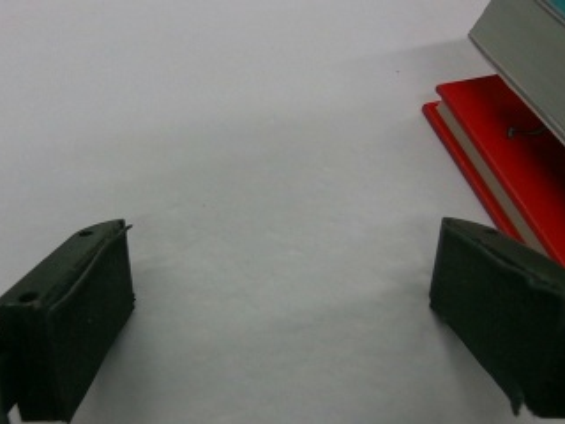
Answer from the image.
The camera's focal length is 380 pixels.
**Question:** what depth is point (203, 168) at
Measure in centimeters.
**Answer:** 12 centimeters.

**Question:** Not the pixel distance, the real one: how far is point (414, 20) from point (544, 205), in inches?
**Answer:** 4 inches.

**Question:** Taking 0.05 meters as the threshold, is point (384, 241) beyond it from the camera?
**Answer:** Yes.

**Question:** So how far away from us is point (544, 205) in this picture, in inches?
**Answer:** 4 inches.

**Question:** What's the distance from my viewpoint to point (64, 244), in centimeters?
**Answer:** 7 centimeters.

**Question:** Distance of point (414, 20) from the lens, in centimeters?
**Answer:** 16 centimeters.

